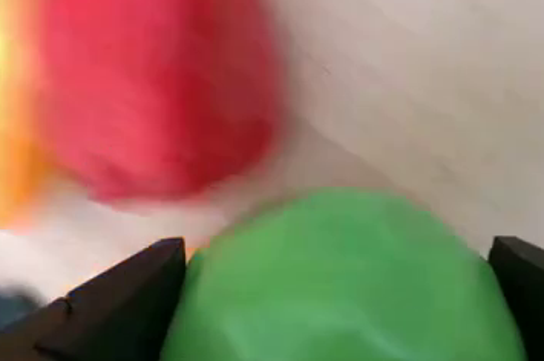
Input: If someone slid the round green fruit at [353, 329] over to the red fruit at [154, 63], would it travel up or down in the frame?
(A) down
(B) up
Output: (B)
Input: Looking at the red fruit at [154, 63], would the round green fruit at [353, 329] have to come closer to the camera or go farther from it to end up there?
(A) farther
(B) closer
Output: (A)
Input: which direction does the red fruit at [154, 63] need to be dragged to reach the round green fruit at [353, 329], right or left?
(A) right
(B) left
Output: (A)
